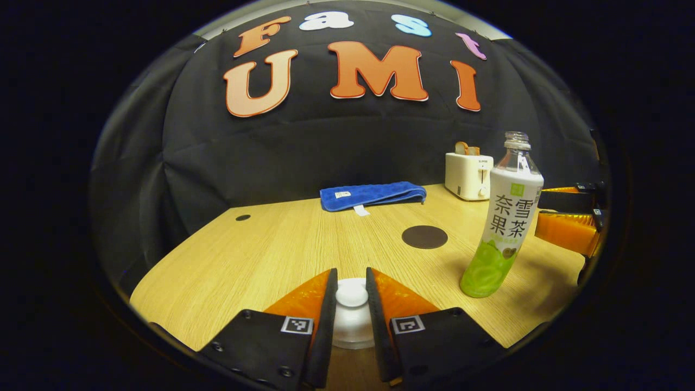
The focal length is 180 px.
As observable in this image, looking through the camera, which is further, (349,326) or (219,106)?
(219,106)

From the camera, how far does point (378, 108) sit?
0.533 meters

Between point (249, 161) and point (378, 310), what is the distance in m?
0.667

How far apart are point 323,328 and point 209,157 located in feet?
2.441

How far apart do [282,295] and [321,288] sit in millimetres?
149

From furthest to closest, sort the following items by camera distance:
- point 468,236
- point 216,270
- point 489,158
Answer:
point 489,158, point 468,236, point 216,270

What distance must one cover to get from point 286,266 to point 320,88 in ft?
2.027

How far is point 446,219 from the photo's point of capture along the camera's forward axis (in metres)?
0.390

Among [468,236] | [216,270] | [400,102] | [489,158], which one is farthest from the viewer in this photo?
[400,102]

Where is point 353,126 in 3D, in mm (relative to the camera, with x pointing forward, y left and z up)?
(561, -17, 287)

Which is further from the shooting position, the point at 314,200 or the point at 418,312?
the point at 314,200

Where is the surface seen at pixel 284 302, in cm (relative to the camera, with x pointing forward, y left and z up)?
(9.0, 4.2, -7.7)

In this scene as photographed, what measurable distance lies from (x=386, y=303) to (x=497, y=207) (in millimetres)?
138

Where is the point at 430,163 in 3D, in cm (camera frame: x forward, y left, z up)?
(62.9, -33.2, 16.3)

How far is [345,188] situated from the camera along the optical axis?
64.9 centimetres

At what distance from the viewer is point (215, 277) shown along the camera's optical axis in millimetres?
222

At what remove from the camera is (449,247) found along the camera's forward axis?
0.908 ft

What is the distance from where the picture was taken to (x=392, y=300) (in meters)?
0.094

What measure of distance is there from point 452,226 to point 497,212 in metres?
0.260

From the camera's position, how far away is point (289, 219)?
51.0cm

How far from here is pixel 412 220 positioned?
0.413 meters

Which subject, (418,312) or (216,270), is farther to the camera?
(216,270)

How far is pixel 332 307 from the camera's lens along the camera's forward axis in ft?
0.302
